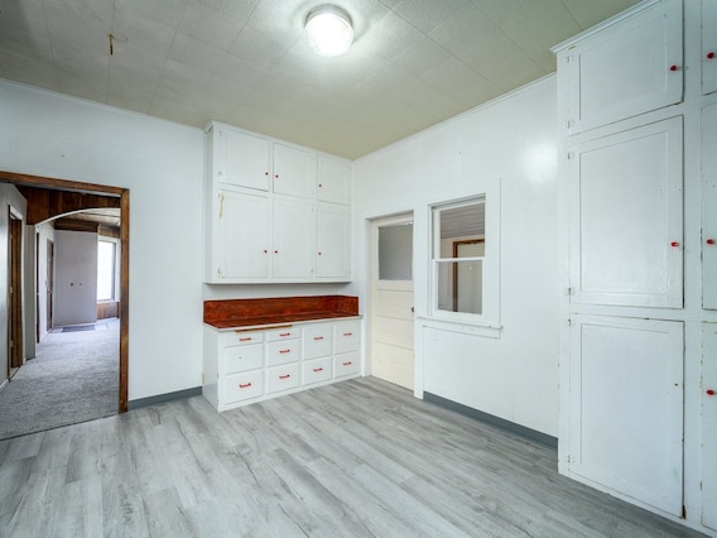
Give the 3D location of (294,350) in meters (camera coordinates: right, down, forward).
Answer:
(-0.72, 0.91, 3.70)

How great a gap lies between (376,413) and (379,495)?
1.18m

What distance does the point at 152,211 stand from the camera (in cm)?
325

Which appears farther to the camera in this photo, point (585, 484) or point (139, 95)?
point (139, 95)

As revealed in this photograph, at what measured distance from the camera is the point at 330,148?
411cm

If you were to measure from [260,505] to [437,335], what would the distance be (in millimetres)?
2172

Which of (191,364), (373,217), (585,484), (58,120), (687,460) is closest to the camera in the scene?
(687,460)

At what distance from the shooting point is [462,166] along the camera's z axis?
3246 mm

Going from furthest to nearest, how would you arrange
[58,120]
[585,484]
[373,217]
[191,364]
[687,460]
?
1. [373,217]
2. [191,364]
3. [58,120]
4. [585,484]
5. [687,460]

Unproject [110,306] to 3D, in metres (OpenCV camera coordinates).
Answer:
(-7.18, 1.08, 9.38)

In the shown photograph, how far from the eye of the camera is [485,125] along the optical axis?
3.08 metres

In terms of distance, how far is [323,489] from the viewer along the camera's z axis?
206cm

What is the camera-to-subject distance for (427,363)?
3.53 meters

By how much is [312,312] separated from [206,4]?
10.9 ft

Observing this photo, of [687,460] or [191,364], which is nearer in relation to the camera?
[687,460]

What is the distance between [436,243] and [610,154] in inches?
66.8

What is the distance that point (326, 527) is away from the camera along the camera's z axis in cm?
176

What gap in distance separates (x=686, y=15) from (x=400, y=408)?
3375mm

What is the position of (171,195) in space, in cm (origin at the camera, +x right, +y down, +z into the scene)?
(-194, -76, 337)

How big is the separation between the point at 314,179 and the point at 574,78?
8.99 ft

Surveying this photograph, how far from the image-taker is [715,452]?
5.79 ft

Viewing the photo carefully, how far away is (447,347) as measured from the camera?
3358 mm

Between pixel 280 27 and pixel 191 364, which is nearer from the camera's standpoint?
pixel 280 27
